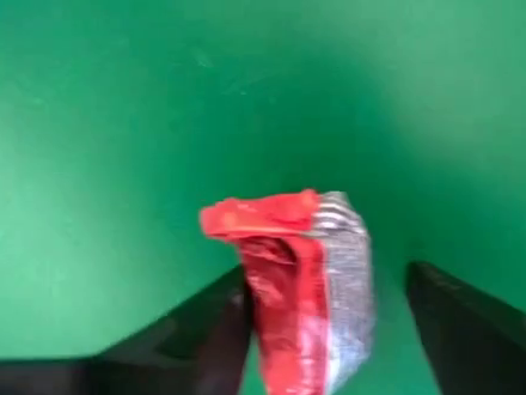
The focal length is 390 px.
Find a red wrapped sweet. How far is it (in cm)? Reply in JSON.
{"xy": [299, 298], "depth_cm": 8.3}
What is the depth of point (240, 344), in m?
0.086
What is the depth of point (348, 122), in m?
0.091
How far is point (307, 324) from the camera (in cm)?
8.4
